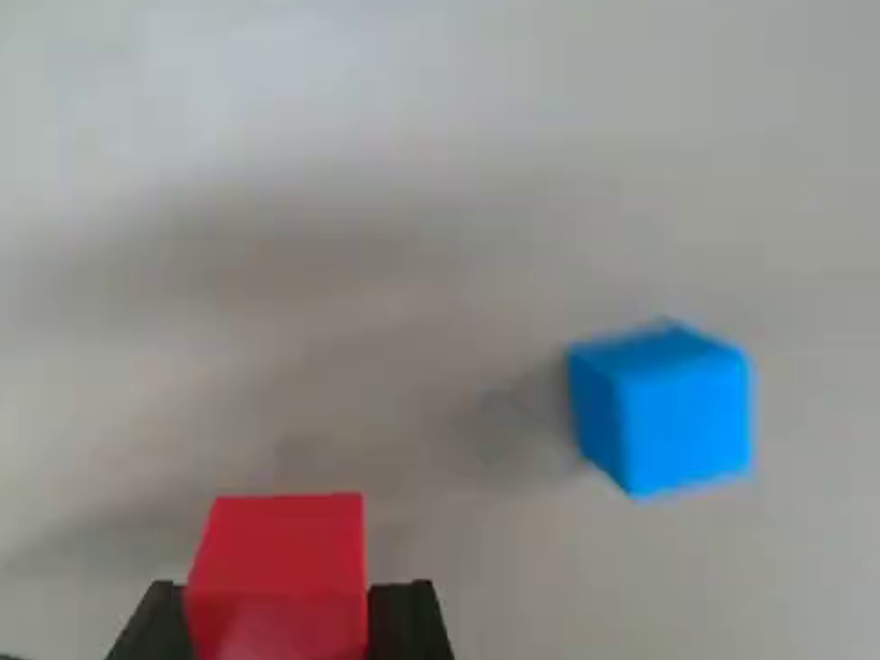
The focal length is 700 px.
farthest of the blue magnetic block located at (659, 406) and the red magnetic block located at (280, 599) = the blue magnetic block
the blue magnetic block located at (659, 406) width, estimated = 5.1 cm
